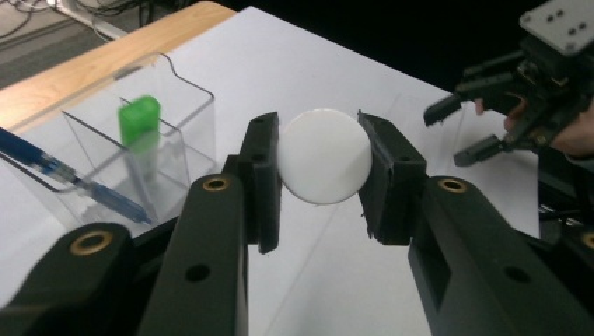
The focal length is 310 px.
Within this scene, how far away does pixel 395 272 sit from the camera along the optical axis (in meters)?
0.267

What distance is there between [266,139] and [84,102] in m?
0.185

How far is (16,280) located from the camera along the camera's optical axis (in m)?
0.216

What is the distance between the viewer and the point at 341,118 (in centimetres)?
10.0

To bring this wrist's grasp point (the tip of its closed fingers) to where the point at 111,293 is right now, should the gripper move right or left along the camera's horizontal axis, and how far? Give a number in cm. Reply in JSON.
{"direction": "left", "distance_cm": 3.8}

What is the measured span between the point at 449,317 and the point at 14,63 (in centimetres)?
173.6

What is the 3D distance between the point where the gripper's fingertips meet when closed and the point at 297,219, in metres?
0.185

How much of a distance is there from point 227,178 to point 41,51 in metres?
1.730

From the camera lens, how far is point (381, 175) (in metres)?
0.089

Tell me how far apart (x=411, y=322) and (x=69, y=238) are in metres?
0.253

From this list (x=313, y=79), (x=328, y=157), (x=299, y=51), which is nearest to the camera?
(x=328, y=157)

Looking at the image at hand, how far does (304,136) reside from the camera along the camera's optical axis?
10.0 centimetres

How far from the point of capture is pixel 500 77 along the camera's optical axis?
30.0cm

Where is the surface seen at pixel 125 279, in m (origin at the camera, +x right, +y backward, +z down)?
(-0.034, -0.060, 0.022)

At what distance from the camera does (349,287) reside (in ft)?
0.828

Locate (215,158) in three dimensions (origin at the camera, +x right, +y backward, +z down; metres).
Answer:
(-0.083, -0.308, -0.009)

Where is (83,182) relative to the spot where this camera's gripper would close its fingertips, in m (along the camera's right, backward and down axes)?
(-0.120, -0.055, 0.012)

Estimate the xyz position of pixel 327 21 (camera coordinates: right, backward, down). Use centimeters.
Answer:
(9.6, -97.2, -47.1)

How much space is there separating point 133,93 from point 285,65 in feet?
0.796

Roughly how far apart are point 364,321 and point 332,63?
0.359 m

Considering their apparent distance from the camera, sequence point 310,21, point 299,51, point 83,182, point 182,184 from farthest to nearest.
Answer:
point 310,21 > point 299,51 > point 182,184 > point 83,182

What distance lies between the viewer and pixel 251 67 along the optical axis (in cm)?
42.3

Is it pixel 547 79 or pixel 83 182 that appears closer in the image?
pixel 83 182

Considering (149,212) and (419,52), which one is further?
(419,52)

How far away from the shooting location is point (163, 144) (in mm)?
211

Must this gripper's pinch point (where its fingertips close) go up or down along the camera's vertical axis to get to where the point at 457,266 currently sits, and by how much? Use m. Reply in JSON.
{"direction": "down", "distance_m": 0.025}

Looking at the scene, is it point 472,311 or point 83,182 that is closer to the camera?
point 472,311
